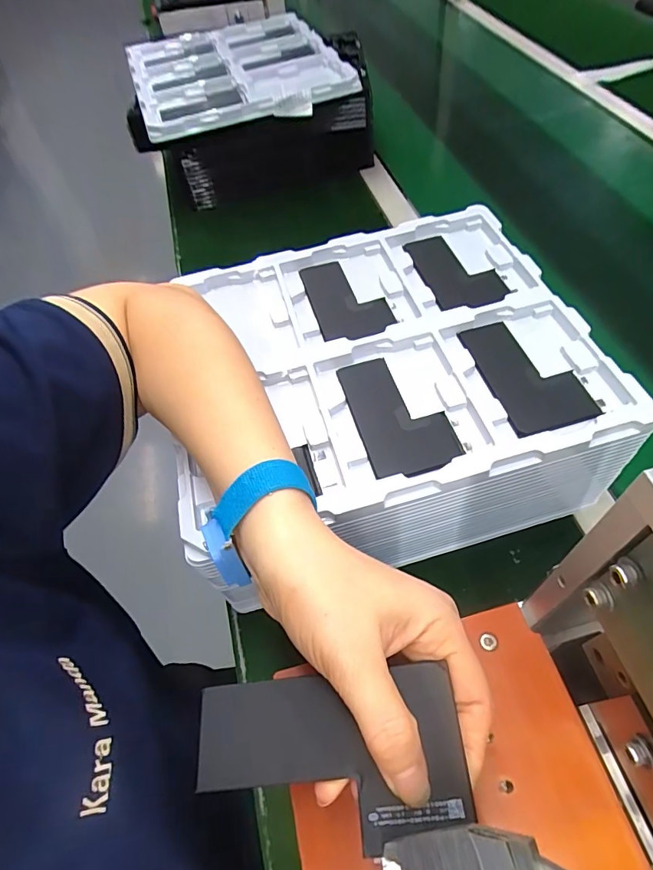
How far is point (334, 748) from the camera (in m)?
0.177
